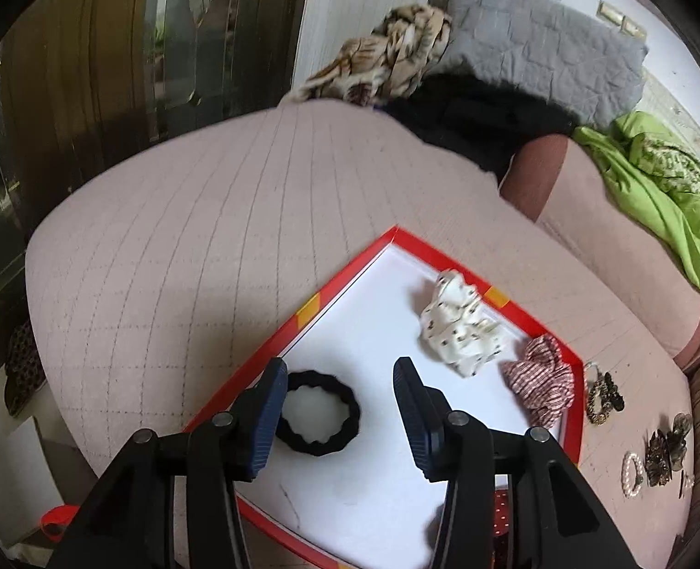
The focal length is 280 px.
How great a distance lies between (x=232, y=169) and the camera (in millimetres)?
347

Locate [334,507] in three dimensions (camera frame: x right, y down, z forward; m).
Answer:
(-0.008, 0.128, 0.125)

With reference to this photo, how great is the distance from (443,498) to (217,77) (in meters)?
1.063

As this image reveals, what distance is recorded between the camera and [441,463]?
64mm

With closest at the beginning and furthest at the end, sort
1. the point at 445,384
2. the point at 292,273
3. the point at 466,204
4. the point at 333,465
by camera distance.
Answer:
the point at 333,465 → the point at 445,384 → the point at 292,273 → the point at 466,204

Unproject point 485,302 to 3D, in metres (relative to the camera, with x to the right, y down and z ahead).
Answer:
(0.136, 0.017, 0.258)

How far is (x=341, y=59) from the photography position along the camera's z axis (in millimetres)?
554

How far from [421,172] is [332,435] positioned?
1.408 ft

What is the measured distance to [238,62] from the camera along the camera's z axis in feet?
2.172

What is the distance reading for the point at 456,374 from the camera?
0.668 feet

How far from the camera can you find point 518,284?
0.319 meters

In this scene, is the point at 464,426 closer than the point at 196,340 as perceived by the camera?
Yes

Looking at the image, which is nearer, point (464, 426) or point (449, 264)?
point (464, 426)

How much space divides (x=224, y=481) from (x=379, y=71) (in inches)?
30.28

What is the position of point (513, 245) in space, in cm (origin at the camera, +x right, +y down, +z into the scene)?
(25.4, -6.1, 38.3)

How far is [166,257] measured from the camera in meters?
0.223

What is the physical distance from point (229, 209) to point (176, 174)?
134 mm

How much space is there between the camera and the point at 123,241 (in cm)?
22.6

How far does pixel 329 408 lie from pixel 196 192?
29.5 centimetres

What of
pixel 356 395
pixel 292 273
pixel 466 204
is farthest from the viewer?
pixel 466 204

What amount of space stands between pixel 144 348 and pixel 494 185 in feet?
2.141

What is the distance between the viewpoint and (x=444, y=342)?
0.624 ft
